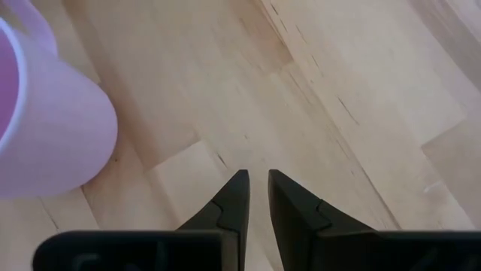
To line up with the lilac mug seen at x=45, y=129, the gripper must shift left.
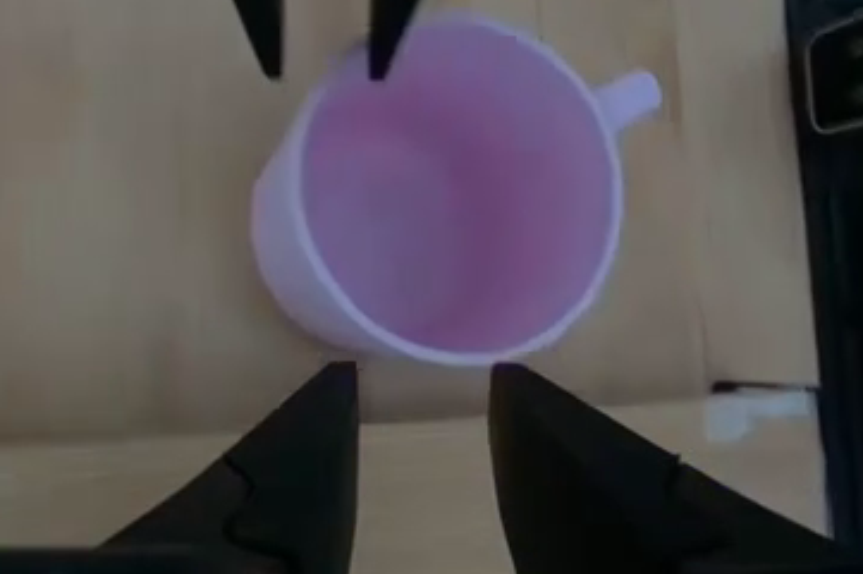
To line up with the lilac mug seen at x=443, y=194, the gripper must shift right.
